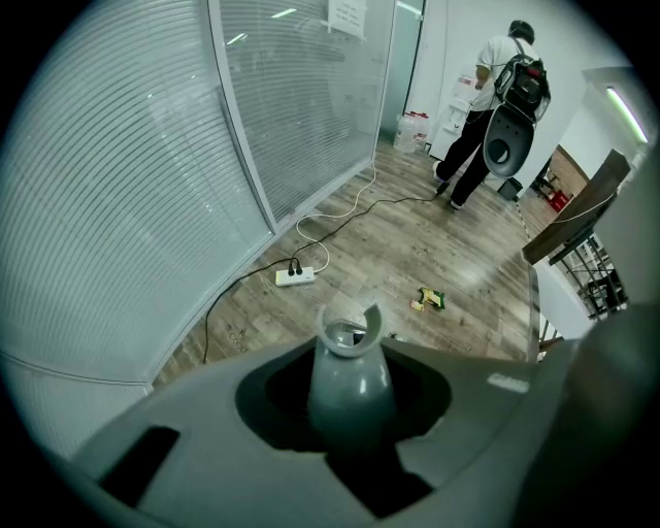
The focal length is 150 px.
[request] How far is the surface at (295, 136) from me, looking through this camera? Report lengths in inches. Round it. Write numbers in words.
[reply] twenty-eight inches
[request] Identify the one closer to the camera: the surface at (195, 308) or the surface at (386, 191).
[reply] the surface at (195, 308)
[request] Note to self: check how much farther the surface at (269, 209) is from the camera than the surface at (270, 338). Report lengths in inches. Round it. Write numbers in words.
[reply] five inches
[request] Quick one: depth of the surface at (249, 126)? Report lengths in inches. Round it. Write numbers in words.
[reply] nineteen inches
[request] camera to the surface at (298, 139) distance pls
Report lengths in inches. Round it. Write numbers in words.
[reply] twenty-nine inches
